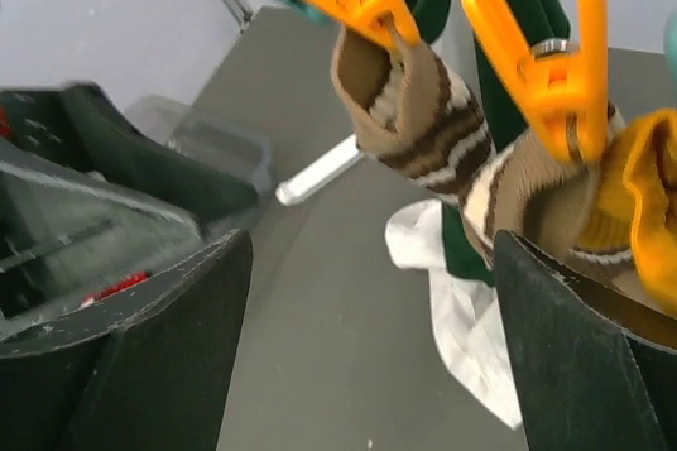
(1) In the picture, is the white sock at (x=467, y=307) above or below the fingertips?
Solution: below
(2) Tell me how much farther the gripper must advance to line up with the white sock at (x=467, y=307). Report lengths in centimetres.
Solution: approx. 15.4 centimetres
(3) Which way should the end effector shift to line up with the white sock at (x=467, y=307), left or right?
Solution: right
